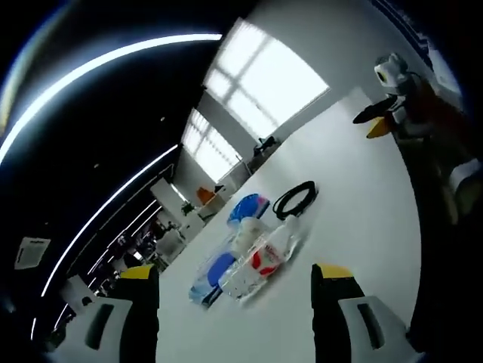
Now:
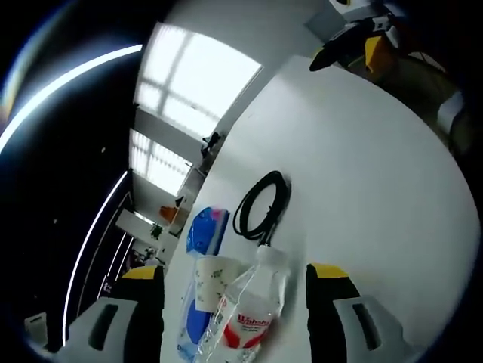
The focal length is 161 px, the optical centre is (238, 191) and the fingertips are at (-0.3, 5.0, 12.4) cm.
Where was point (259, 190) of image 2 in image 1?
[297, 191]
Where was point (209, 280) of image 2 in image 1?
[248, 233]
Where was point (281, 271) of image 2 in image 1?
[295, 236]
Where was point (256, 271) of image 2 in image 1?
[284, 227]
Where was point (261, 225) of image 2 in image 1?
[291, 210]
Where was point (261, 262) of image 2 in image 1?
[286, 224]
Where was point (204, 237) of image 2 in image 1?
[247, 213]
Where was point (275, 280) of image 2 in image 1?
[290, 239]
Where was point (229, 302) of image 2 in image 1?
[262, 239]
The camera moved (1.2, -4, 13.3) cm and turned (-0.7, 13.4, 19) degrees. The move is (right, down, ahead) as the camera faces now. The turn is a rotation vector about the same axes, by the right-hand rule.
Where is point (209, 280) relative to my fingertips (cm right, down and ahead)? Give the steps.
In image 1: (248, 233)
Lens distortion: too large to triangulate
Depth by eye ≈ 20.1 cm
Right of the camera ≈ -4.2 cm
Down from the camera ≈ 12.6 cm
From the fingertips = (right, down, depth) - fingertips = (-4.2, 12.6, 20.1) - (-0.3, 5.0, 12.4) = (-3.9, 7.6, 7.7) cm
Between the fingers? no
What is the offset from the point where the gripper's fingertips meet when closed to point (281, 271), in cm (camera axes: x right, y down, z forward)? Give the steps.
In image 1: (295, 236)
Lens distortion: too large to triangulate
Depth by eye ≈ 16.1 cm
Right of the camera ≈ 4.9 cm
Down from the camera ≈ 9.1 cm
From the fingertips = (right, down, depth) - fingertips = (4.9, 9.1, 16.1) - (-0.3, 5.0, 12.4) = (5.2, 4.1, 3.7) cm
Between the fingers? no
